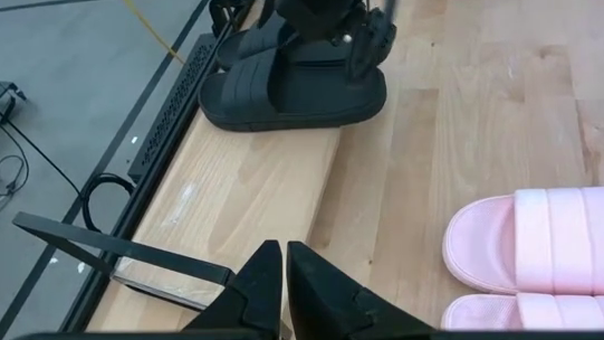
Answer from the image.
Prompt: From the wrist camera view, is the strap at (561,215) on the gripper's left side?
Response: nope

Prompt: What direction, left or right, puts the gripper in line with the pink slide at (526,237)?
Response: I'd say right.

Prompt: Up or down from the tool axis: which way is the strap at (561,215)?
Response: Move down.

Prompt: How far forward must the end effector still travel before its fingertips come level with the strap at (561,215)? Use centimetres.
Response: 17.4 cm more.

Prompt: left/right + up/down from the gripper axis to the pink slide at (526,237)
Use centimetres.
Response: It's 21.4 cm right and 7.6 cm down.

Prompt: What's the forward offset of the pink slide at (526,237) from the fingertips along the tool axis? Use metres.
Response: 0.169 m forward.

